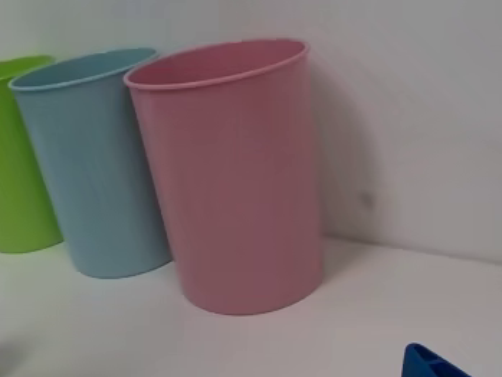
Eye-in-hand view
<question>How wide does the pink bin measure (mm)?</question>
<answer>144</answer>
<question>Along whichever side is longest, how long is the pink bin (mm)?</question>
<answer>263</answer>
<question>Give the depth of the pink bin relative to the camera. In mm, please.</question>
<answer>455</answer>
